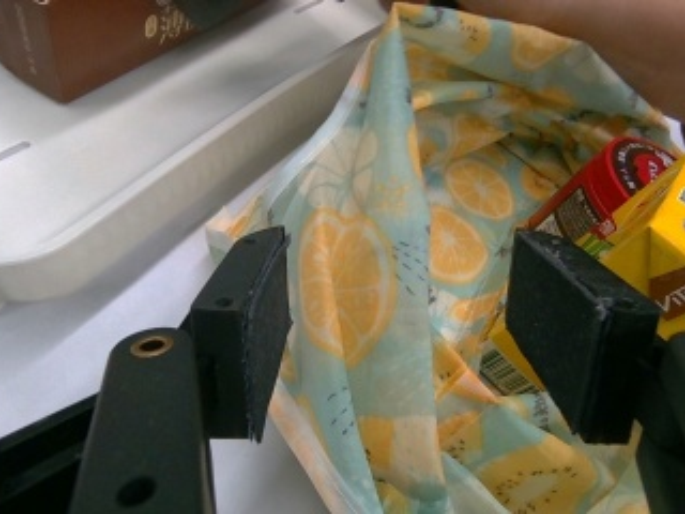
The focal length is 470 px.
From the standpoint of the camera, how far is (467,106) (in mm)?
255

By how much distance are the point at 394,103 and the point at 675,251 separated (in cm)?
9.5

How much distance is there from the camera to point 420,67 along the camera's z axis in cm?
21.3

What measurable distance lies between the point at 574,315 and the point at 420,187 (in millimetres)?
69

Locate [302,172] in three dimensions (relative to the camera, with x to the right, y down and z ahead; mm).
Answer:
(-13, -29, 160)

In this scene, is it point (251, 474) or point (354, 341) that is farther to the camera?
point (251, 474)

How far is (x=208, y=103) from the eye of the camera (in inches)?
10.00

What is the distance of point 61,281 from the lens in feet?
0.545

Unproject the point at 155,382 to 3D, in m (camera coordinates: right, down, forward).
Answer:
(-0.025, 0.017, 0.063)

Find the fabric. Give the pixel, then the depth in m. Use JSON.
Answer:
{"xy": [371, 266], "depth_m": 0.136}

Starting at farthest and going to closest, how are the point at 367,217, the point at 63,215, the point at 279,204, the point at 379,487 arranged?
the point at 63,215
the point at 279,204
the point at 367,217
the point at 379,487

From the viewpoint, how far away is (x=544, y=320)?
9.0cm

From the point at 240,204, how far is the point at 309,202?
84 millimetres

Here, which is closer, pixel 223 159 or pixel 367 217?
pixel 367 217

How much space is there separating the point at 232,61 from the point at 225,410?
0.251 metres

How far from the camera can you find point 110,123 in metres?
0.227

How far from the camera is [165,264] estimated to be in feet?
0.652

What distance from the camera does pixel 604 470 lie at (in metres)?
0.165
